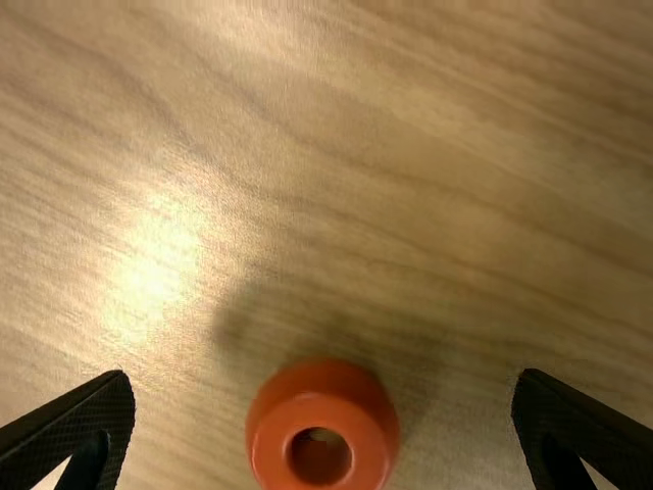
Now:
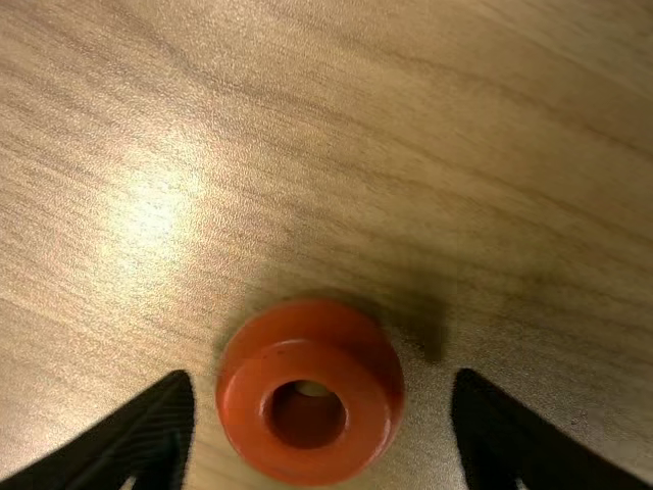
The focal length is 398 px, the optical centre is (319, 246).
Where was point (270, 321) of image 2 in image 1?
[292, 377]
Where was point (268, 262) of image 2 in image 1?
[288, 328]
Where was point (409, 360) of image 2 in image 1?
[405, 411]
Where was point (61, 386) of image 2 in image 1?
hidden
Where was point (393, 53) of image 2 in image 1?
[387, 171]
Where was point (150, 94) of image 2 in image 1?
[201, 198]
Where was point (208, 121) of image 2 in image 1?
[245, 219]
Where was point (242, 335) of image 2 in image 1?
[268, 389]
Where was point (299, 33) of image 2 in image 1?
[315, 156]
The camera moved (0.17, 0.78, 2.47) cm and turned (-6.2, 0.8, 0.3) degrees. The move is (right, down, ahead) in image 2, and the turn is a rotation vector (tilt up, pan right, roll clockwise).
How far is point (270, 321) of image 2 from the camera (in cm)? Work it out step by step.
In image 1: (292, 377)
Lens distortion: small
Without the rotation = (292, 377) rotated by (6.2, -0.8, -0.3) degrees = (288, 331)
Parallax in x = 288 − 270 = 18 px
Pixels from centre = 288 − 319 = -31 px
Depth = (focal length × move right − pixels from centre × move ahead) ÷ parallax = (398 × 0.17 − (-31) × 2.47) ÷ 18 = (67.66 − (-76.57)) ÷ 18 = 144.23 ÷ 18 = 8.0 cm
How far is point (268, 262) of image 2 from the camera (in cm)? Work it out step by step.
In image 1: (288, 328)
Lens distortion: small
Without the rotation = (288, 328) rotated by (6.2, -0.8, -0.3) degrees = (283, 284)
Parallax in y = 284 − 262 = 22 px
Pixels from centre = 284 − 246 = 38 px
Depth = (focal length × move down − pixels from centre × move ahead) ÷ parallax = (398 × 0.78 − 38 × 2.47) ÷ 22 = (310.44 − 93.86) ÷ 22 = 216.58 ÷ 22 = 9.8 cm
